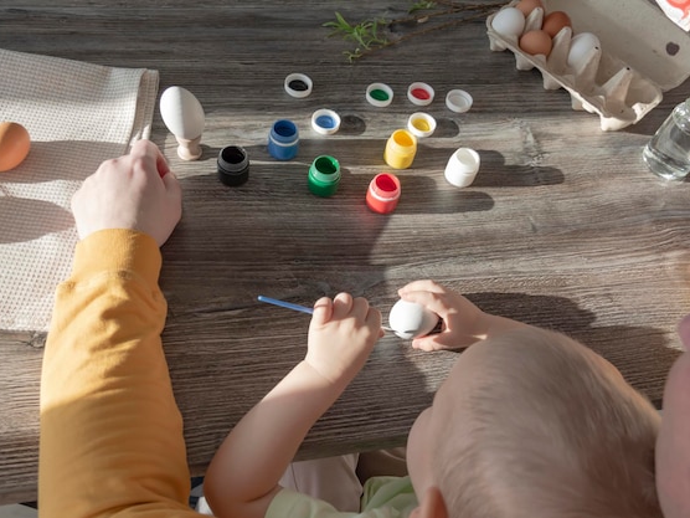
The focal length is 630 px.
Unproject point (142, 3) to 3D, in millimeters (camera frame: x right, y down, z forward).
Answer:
(-324, -409, 1008)

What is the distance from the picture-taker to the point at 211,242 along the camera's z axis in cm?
78

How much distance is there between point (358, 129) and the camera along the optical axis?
927mm

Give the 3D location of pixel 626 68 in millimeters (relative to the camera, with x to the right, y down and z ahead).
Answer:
(443, -299, 994)

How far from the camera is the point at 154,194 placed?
29.8 inches

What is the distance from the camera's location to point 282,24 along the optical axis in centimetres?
103

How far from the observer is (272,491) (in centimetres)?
69

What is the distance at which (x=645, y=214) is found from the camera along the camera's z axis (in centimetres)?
93

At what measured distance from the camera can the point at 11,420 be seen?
2.03 feet

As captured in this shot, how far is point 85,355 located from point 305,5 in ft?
2.33

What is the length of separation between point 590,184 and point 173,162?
604mm

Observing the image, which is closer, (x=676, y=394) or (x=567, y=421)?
(x=676, y=394)

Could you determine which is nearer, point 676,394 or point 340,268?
point 676,394

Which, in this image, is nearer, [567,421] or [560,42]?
[567,421]

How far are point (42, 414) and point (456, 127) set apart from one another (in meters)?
0.68

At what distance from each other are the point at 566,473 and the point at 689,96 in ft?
2.86

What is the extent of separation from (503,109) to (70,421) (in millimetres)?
762

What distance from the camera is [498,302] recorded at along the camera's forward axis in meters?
0.79

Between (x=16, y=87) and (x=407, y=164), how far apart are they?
0.55 metres

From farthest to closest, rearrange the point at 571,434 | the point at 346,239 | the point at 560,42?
1. the point at 560,42
2. the point at 346,239
3. the point at 571,434

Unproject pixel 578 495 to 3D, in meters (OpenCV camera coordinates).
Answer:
(0.17, 0.17, 0.45)

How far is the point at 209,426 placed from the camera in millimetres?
652

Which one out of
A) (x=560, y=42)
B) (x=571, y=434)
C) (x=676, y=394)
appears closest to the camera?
(x=676, y=394)
